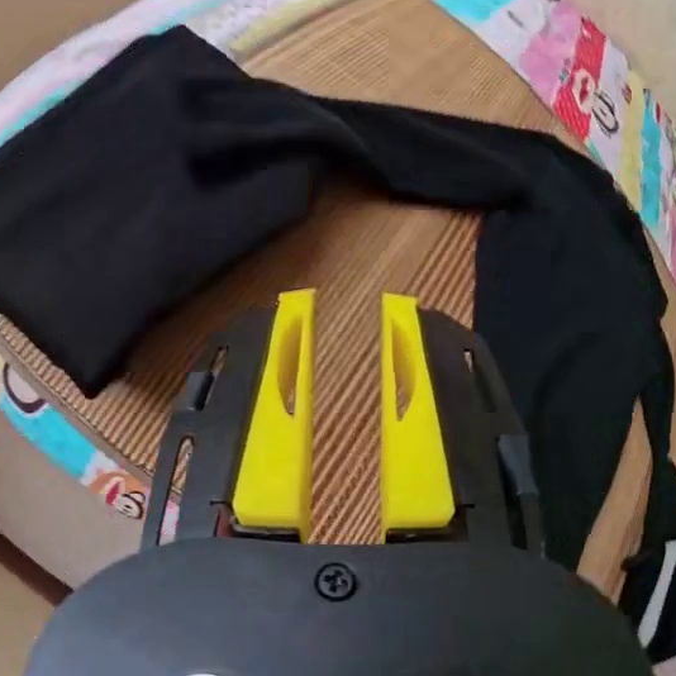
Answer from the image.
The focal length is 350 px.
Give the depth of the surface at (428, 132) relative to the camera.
About 39.4 cm
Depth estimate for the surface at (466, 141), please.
About 41.7 cm
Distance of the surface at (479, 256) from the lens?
About 43.5 cm
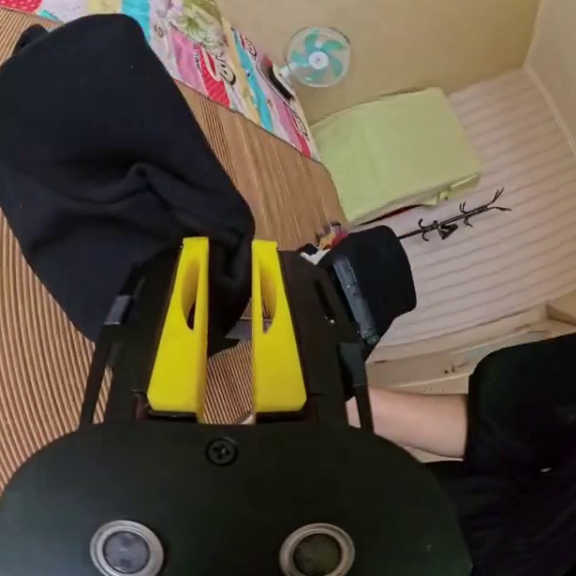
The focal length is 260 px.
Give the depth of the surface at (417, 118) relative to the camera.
About 181.4 cm
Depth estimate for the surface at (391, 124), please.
About 185.5 cm
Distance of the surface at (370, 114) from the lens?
About 186.3 cm
